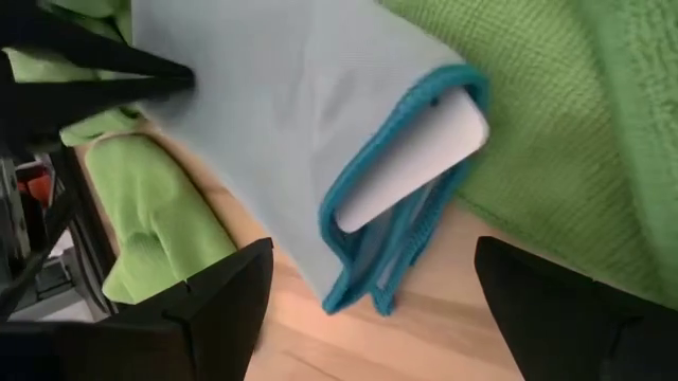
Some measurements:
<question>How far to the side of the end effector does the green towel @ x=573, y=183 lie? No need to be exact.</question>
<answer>right 5 cm</answer>
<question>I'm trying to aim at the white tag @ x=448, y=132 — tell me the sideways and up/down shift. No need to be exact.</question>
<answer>right 2 cm and up 4 cm</answer>
